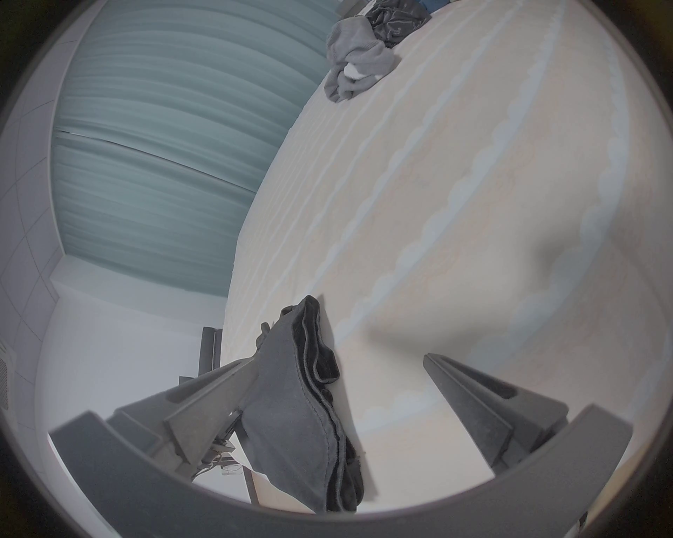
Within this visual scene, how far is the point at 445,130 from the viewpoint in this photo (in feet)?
0.36

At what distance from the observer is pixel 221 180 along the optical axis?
1.25m

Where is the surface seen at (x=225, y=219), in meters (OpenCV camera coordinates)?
(-1.017, -0.464, 1.491)

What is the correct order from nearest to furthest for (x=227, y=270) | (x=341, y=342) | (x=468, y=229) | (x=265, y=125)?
(x=468, y=229) < (x=341, y=342) < (x=265, y=125) < (x=227, y=270)

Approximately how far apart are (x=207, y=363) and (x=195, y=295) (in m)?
0.91

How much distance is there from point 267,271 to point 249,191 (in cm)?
134.3

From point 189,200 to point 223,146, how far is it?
0.57m

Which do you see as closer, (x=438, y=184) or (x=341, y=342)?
(x=438, y=184)

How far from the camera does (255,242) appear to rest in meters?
0.60

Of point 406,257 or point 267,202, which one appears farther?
point 267,202

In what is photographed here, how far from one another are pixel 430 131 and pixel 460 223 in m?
0.10

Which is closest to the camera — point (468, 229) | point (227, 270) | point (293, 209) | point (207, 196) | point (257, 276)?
point (468, 229)

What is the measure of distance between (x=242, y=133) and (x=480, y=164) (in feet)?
5.10

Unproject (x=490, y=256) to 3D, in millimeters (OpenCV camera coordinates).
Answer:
(80, -7, 77)

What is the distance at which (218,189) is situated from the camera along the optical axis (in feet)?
4.22

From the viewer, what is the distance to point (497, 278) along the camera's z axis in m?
0.07

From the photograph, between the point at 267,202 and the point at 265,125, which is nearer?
the point at 267,202

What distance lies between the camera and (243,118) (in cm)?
97.8

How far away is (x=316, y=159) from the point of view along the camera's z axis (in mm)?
322

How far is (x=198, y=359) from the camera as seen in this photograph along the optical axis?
1840 millimetres

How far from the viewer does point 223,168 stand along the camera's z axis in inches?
46.74

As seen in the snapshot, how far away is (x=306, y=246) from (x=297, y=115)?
1391mm

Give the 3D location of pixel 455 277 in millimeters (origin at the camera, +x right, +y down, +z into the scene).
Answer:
(67, 4, 91)
